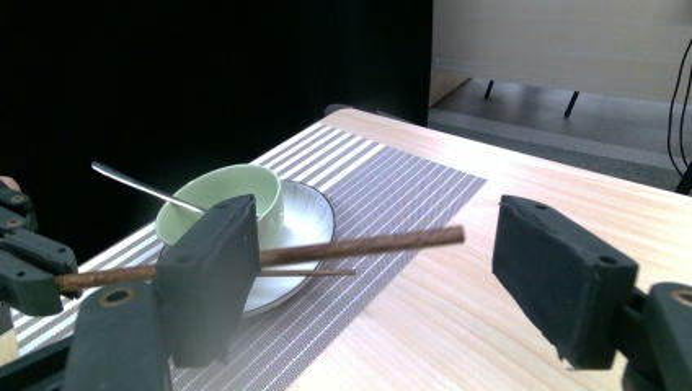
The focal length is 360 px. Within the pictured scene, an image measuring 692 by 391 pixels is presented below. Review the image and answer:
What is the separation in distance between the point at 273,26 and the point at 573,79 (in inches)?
45.64

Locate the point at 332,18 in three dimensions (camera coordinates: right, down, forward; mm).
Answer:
(-54, -765, 1526)

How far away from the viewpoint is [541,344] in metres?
0.250

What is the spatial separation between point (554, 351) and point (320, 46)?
159.4 centimetres

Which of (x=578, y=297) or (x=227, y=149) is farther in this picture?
(x=227, y=149)

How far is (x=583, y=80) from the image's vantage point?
1291mm

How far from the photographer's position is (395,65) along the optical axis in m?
1.421

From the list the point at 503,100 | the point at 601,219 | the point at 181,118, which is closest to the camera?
the point at 601,219

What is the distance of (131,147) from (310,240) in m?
0.991

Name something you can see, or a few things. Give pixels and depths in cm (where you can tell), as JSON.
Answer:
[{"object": "green bowl", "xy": [222, 191]}, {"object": "dish", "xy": [312, 217], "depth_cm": 38.1}]

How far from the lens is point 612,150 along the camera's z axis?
4.571 ft

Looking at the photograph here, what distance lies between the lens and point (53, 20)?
0.872 meters

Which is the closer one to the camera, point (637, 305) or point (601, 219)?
point (637, 305)

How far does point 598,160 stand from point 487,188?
128.6 cm

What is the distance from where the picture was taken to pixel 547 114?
168.1 cm

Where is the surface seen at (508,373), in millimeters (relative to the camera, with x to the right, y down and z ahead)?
(112, 122, 239)

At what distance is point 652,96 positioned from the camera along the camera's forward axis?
46.32 inches

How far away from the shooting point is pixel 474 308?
28.2 centimetres
